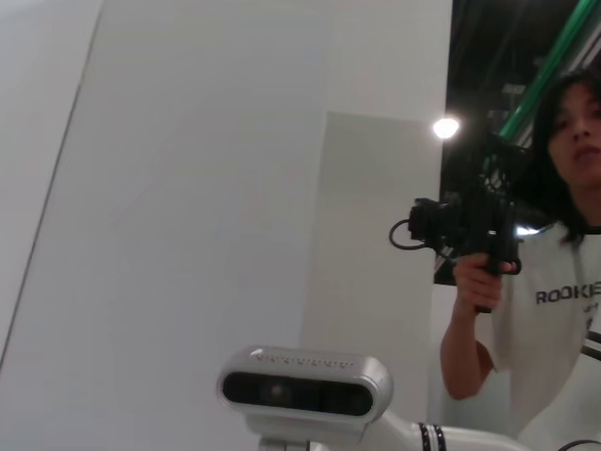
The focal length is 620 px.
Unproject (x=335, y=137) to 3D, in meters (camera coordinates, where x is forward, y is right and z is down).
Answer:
(2.040, 0.116, -0.289)

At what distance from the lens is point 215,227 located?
924 mm

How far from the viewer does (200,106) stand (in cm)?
98.9

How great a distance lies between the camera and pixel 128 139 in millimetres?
958

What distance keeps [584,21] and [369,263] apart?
1753 millimetres

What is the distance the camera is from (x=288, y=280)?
90.4 cm

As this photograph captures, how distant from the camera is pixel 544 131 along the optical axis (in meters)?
1.209

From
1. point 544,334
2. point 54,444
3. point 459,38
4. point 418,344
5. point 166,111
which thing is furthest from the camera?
point 459,38

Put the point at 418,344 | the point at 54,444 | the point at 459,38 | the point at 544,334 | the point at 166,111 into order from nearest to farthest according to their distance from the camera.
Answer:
the point at 54,444 → the point at 166,111 → the point at 544,334 → the point at 418,344 → the point at 459,38

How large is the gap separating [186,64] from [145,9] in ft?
0.401

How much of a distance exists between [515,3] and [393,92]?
7.137 feet

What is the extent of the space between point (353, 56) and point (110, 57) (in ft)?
4.219

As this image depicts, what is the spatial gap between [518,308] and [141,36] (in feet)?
2.784

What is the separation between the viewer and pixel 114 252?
0.900 m

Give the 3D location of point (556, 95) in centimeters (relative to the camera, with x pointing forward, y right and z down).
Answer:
(118.5, 48.2, -24.5)

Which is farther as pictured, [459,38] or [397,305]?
[459,38]

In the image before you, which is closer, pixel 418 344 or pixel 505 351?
pixel 505 351

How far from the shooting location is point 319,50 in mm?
1048

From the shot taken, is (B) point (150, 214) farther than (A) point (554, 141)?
No

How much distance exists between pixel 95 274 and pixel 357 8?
1649 millimetres

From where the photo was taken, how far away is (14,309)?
861 millimetres

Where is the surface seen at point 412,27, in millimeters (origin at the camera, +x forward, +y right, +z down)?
(2191, 390, -693)

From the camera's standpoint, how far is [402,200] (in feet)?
6.443
